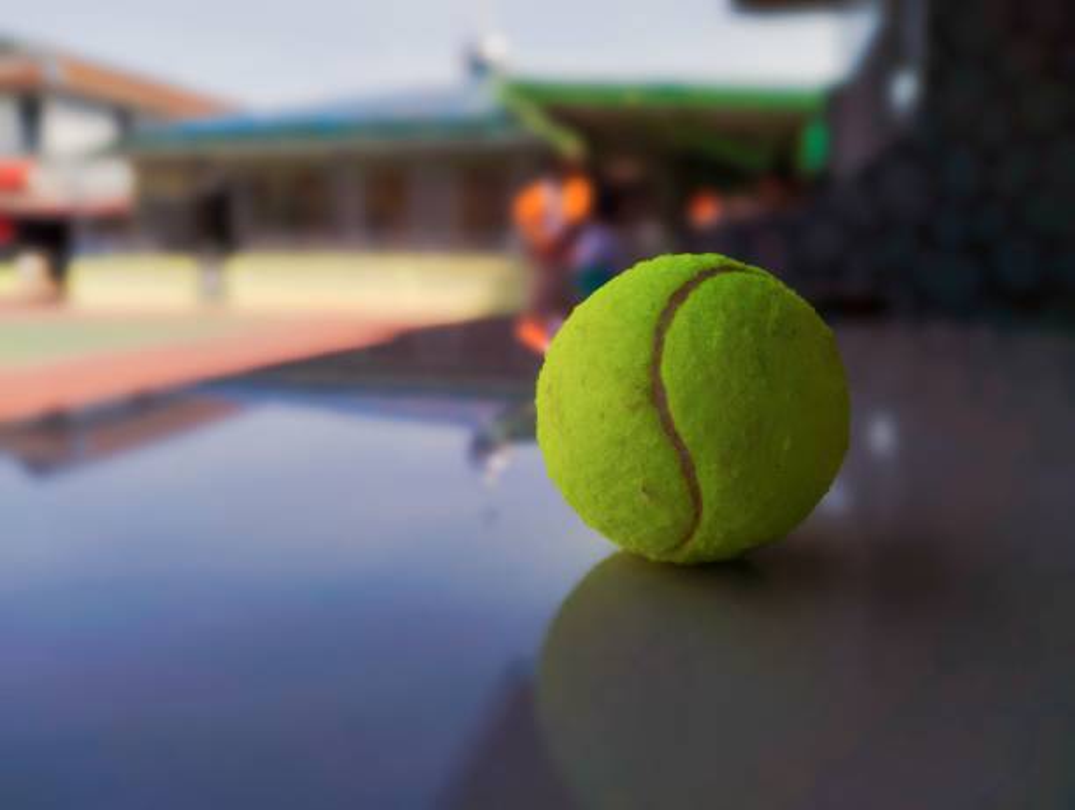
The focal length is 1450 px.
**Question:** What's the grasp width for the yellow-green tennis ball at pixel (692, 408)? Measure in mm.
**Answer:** 66 millimetres

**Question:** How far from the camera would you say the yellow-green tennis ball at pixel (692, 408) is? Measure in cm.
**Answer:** 30.9 centimetres

